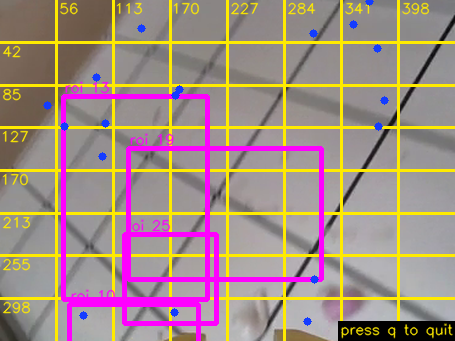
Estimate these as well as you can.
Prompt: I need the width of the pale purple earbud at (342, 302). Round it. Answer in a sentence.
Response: That'd be about 3 centimetres.

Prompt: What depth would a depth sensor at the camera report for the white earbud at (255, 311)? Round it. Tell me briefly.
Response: About 32 centimetres from the camera.

